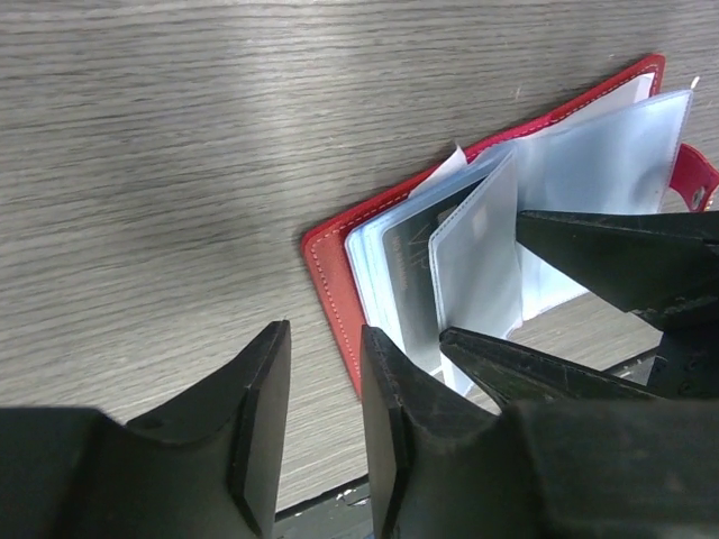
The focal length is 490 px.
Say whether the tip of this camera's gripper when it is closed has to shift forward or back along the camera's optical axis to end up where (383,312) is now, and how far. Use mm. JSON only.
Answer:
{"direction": "forward", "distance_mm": 35}

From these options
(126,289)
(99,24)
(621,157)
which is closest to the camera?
(99,24)

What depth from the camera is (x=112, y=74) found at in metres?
0.108

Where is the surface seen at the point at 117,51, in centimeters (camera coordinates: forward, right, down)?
(10.6, -5.5, -4.9)

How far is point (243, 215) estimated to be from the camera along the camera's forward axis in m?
0.143

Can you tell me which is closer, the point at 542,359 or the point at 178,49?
the point at 178,49

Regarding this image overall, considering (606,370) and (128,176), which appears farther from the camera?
(606,370)

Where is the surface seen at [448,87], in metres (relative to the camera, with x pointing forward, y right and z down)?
(0.155, 0.028, -0.058)

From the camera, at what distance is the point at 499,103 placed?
16.9 cm

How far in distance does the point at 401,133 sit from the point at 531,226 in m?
0.067

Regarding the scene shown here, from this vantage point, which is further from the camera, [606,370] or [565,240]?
[606,370]

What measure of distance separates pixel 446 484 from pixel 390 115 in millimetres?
121

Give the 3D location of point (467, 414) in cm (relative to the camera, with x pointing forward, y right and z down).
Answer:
(7.6, 1.7, 2.3)

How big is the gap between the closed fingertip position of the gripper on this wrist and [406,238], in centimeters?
4.5

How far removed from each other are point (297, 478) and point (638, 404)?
220 mm

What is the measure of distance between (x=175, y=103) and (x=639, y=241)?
0.500ft

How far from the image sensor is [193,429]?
66 millimetres

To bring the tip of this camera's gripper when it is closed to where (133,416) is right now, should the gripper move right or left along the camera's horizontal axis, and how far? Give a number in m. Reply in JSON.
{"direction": "left", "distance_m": 0.066}

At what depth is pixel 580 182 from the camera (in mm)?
192

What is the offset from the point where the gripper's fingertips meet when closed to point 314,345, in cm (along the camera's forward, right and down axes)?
(3.8, -0.6, 1.0)

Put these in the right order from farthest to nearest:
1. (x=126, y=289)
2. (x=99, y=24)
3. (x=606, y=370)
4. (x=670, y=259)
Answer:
(x=606, y=370) > (x=670, y=259) > (x=126, y=289) > (x=99, y=24)

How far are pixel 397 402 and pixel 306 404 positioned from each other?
129 mm

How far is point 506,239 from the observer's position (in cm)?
18.9

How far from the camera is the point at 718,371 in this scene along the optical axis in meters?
0.166

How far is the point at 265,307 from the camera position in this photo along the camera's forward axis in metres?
0.165

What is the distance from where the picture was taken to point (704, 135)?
9.50 inches

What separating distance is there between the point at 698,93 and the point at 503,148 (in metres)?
0.115
